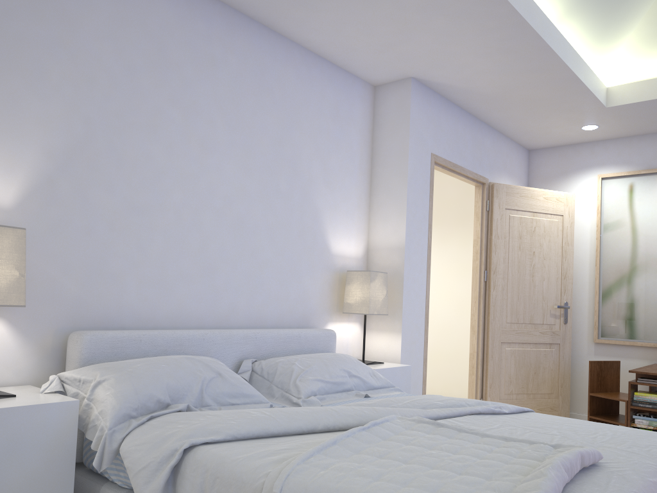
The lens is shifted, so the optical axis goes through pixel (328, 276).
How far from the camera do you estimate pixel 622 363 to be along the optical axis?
15.7 ft

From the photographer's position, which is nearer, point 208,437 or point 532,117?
point 208,437

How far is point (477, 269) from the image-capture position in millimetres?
4655

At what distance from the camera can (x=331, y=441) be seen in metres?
1.68

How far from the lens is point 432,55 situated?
11.3ft

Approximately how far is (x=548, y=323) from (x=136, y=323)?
11.6 feet

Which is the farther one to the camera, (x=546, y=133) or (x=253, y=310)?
(x=546, y=133)

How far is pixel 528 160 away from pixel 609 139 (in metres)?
0.71

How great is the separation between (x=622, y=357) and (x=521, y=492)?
3992mm

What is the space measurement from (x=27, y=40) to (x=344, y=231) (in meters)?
2.08

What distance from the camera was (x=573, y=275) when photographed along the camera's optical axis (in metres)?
5.06

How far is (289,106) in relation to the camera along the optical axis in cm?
333

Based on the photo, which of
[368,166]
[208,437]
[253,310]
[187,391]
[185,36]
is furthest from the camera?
[368,166]

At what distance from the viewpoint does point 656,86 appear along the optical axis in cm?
399

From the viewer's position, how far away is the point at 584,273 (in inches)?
197

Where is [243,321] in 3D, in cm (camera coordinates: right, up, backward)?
(-46, -24, -306)

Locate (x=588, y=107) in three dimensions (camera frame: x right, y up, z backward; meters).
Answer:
(1.93, 1.25, -4.21)

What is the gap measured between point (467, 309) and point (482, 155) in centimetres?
170

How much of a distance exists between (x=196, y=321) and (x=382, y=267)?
4.82 feet

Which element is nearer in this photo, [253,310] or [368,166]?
[253,310]

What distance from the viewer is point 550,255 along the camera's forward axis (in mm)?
4848

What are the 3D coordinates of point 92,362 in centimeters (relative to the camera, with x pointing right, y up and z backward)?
(-93, -34, -224)

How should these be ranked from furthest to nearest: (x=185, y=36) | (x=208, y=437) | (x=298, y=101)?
(x=298, y=101) → (x=185, y=36) → (x=208, y=437)
